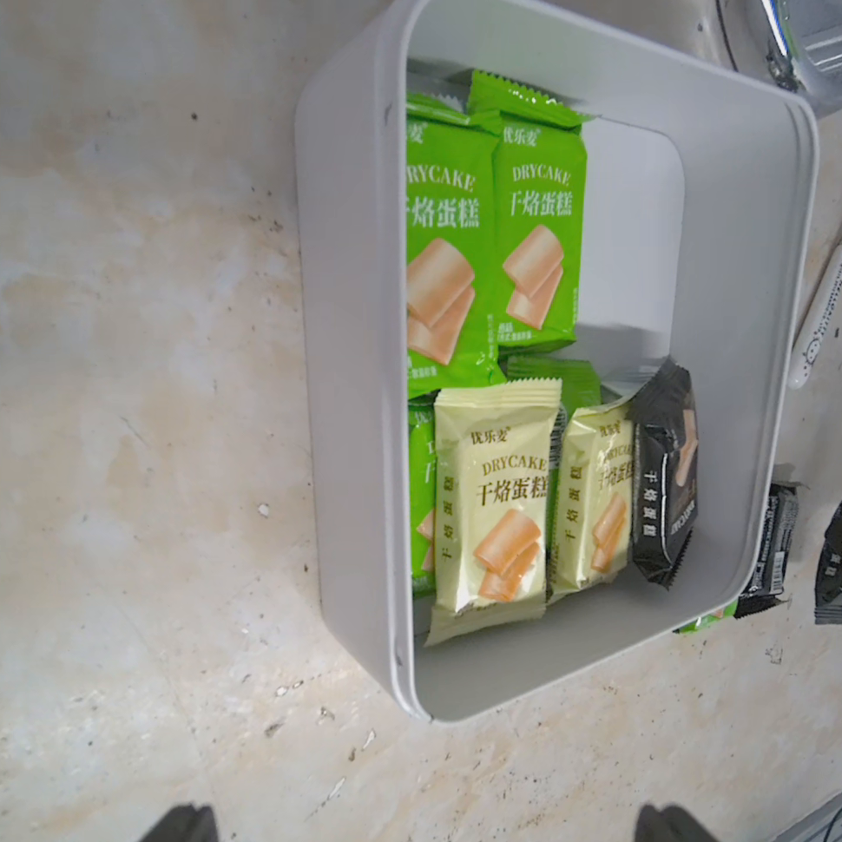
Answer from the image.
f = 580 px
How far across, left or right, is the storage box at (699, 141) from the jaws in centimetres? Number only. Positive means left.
-11.7
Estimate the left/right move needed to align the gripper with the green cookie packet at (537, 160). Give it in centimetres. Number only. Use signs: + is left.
-4.3
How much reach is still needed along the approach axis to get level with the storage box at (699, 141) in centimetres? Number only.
19.9
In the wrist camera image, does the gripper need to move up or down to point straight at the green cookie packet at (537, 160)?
up
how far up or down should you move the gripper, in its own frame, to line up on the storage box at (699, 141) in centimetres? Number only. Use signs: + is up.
+9.7
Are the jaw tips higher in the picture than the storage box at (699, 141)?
no
